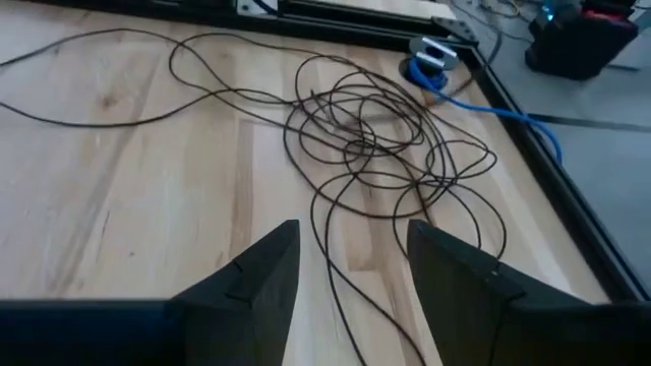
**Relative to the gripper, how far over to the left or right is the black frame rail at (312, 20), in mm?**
left by 27

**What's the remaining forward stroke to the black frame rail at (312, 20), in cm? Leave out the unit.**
38.5

